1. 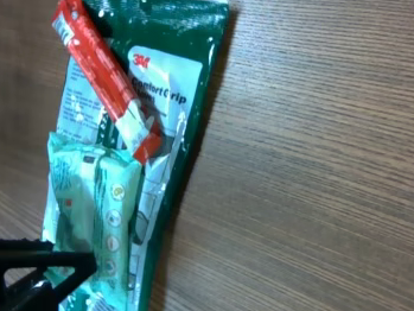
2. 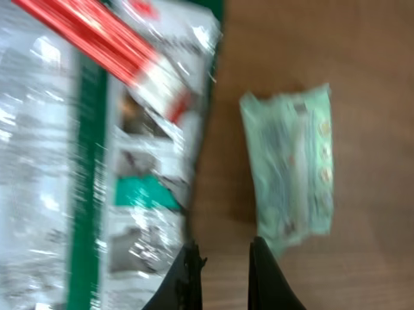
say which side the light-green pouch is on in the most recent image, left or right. Right.
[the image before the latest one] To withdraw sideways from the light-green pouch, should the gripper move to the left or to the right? Right.
